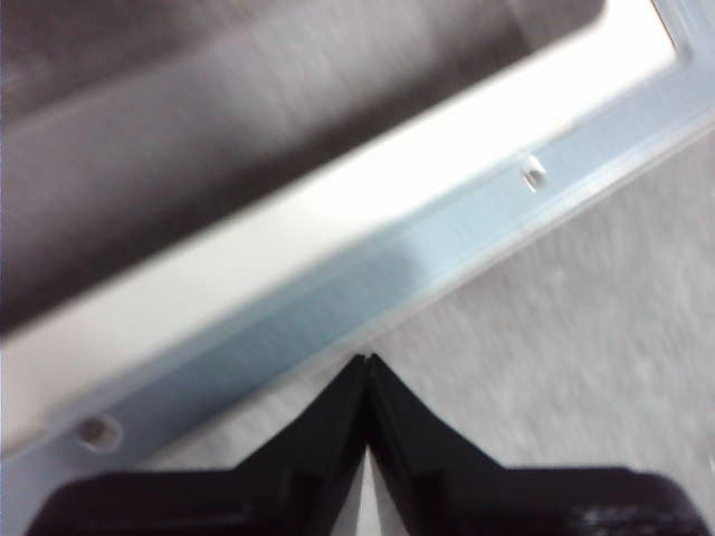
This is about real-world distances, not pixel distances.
<question>Any idea how far the point at (143, 481) is from the point at (447, 202)?</question>
<answer>around 4 in</answer>
<question>Less than 5 in from the camera: is that where the point at (143, 481) is? True or false?</question>
<answer>true</answer>
<question>So how far is the point at (186, 436) from the point at (536, 179)?</question>
<answer>around 4 in</answer>
<question>Between the point at (321, 111) and the point at (447, 202), which is nearer the lens?</question>
<answer>the point at (447, 202)</answer>
<question>Would you say the point at (536, 179) sits under 8 in away from the camera? True or false?</question>
<answer>true</answer>
